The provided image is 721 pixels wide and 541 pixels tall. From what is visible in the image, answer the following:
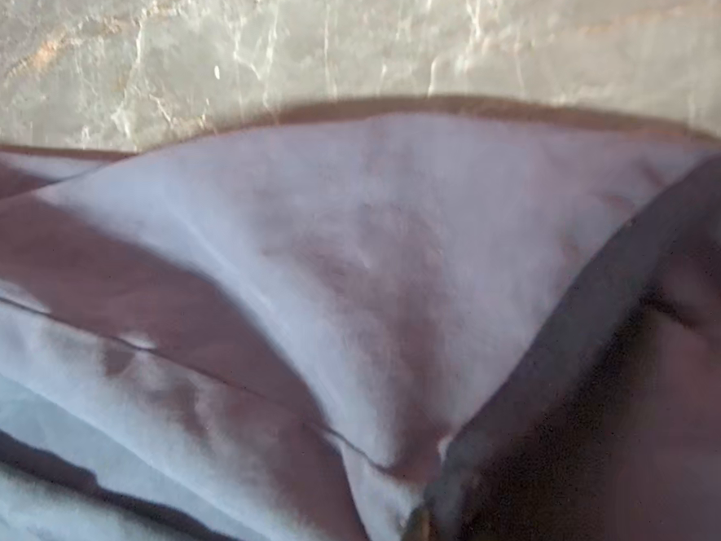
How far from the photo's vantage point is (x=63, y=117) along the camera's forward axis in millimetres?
256

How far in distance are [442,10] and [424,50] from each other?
1.3 cm

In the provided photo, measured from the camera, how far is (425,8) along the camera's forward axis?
0.170 meters

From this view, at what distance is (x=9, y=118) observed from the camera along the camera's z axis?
0.907ft

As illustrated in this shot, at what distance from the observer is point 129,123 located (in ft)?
0.768

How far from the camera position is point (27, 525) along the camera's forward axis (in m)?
0.203

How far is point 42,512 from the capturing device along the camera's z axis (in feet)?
0.649

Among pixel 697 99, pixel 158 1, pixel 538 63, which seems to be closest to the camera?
pixel 697 99

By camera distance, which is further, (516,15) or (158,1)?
(158,1)

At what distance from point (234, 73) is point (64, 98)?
3.75 inches

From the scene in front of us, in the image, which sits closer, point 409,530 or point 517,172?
point 409,530

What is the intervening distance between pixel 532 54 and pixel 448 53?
27 mm

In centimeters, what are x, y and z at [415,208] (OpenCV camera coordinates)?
(1.7, -1.7, 15.9)

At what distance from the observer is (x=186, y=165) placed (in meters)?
0.203

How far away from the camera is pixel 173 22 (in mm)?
228

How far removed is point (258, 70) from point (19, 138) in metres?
0.134

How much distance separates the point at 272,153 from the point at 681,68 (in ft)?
0.416

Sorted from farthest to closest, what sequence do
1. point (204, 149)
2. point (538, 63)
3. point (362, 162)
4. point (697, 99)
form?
point (204, 149), point (362, 162), point (538, 63), point (697, 99)

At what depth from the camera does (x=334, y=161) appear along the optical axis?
0.176 meters

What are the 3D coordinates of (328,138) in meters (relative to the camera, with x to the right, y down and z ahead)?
(-0.009, -0.041, 0.178)

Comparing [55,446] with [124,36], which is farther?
[124,36]

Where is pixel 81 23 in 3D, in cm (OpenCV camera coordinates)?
(-12.1, -10.4, 25.8)

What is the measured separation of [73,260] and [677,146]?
211mm
